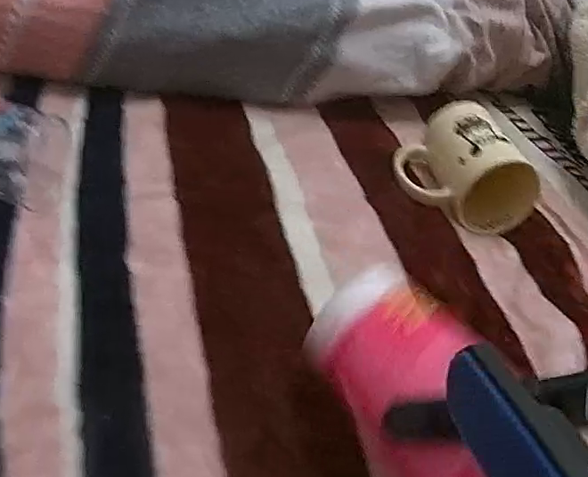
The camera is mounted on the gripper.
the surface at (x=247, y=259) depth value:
13.5 in
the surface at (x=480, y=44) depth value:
21.7 in
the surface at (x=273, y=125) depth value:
18.6 in
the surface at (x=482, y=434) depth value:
4.0 in
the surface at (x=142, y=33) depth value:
15.9 in
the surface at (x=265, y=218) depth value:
14.8 in
